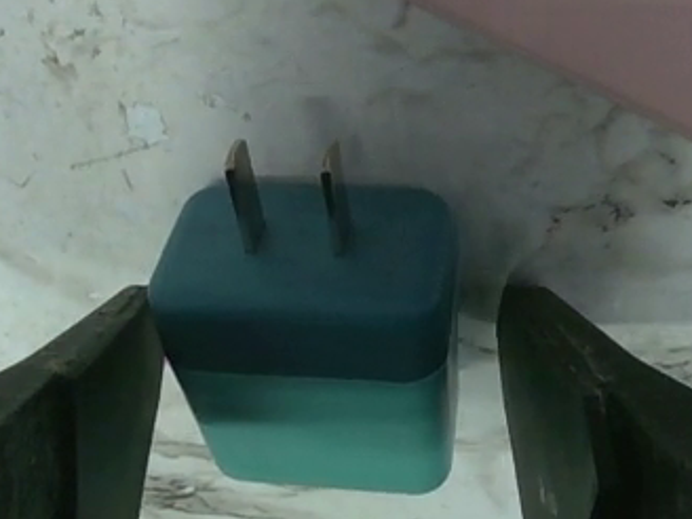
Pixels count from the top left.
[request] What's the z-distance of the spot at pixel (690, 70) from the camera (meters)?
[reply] 0.09
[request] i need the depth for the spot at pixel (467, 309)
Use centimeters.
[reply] 15
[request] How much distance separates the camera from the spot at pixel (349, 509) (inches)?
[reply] 8
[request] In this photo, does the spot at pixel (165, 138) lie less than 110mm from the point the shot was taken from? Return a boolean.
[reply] false
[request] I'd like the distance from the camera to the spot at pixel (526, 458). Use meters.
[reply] 0.13
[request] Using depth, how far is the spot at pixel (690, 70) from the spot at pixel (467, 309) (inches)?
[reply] 3
